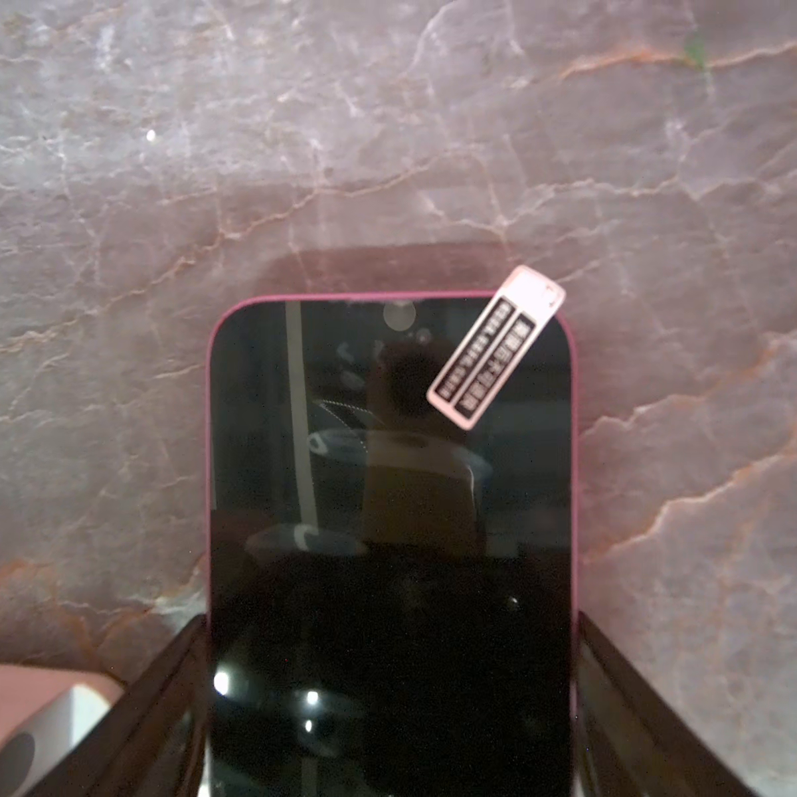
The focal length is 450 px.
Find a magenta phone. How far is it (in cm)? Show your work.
Location: (331, 671)
Edges: (208, 547), (572, 545)
Size in the image = sqrt((572 - 208)^2 + (547 - 545)^2) = 364 px
True size: about 6.8 cm
Distance from the camera = focal length * true size / size in the image = 450 * 6.8 / 364 = 8.4 cm
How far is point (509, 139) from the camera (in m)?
0.10
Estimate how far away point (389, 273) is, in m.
0.10
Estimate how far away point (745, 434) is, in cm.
9.8
